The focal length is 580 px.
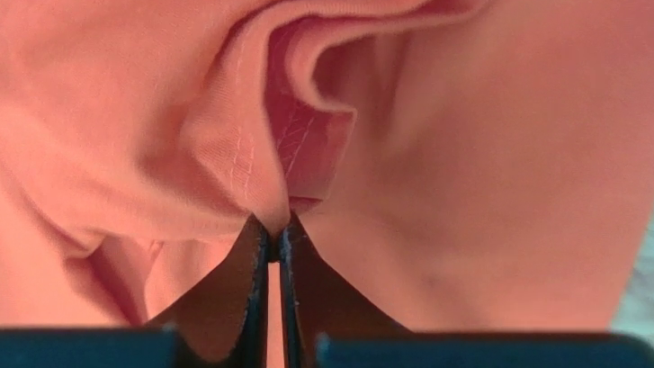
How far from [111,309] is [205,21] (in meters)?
0.100

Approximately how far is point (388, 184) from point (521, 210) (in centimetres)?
3.5

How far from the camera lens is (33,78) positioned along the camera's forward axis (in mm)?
145

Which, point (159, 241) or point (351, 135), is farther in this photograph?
point (159, 241)

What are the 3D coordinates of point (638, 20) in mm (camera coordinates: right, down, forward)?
(69, -37, 133)

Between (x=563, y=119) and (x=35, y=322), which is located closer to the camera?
(x=563, y=119)

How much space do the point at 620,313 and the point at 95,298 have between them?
154mm

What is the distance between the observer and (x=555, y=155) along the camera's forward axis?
148mm

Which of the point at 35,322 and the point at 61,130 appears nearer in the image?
the point at 61,130

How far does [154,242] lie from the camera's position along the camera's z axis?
0.174 meters

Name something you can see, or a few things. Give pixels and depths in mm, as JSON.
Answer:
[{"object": "orange t-shirt", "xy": [119, 32], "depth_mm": 139}]

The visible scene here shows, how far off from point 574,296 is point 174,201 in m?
0.111

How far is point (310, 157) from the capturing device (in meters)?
0.152

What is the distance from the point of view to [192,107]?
0.145m

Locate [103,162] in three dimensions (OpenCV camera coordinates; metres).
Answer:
(-0.059, -0.006, 0.149)

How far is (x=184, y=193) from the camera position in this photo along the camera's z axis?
0.150 meters

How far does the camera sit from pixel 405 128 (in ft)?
0.490

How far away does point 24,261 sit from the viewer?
0.179 metres
